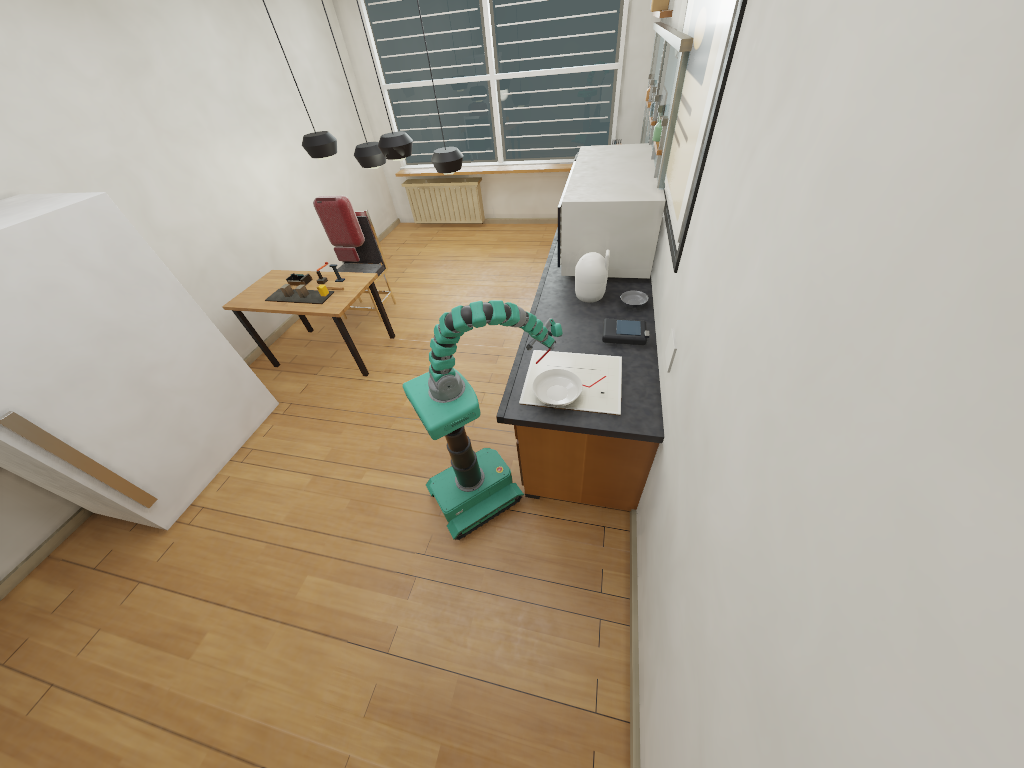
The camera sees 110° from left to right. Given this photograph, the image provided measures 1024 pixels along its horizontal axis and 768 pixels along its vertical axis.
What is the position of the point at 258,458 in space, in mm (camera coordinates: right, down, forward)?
(-2083, 612, 2954)

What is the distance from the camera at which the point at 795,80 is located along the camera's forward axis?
75.9cm

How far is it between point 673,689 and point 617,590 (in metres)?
0.903

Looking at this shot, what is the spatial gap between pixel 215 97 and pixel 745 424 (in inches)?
193.28

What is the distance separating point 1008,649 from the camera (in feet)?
0.979

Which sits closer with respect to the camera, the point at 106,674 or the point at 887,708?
the point at 887,708

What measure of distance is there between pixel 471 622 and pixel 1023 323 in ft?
7.523

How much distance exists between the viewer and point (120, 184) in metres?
2.715

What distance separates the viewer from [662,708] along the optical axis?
128.1 cm

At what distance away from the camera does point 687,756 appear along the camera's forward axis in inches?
39.15

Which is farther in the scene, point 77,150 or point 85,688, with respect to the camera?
point 77,150

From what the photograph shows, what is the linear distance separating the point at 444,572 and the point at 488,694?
2.112ft

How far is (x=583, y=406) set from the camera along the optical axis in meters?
1.840

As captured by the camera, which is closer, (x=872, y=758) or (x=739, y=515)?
(x=872, y=758)

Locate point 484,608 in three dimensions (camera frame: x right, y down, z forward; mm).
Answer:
(-157, 1282, 2053)

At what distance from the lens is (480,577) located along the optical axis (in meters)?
2.170

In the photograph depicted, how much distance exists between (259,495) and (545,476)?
2.175 m

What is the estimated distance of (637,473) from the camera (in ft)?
6.590

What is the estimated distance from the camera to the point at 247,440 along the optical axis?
310.2 cm

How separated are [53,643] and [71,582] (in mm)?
386

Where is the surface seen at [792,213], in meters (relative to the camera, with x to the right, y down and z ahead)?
(0.560, -0.340, 0.718)

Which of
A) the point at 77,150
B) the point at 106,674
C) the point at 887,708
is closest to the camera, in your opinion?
the point at 887,708

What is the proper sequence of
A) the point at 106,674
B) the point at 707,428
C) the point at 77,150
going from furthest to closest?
1. the point at 77,150
2. the point at 106,674
3. the point at 707,428
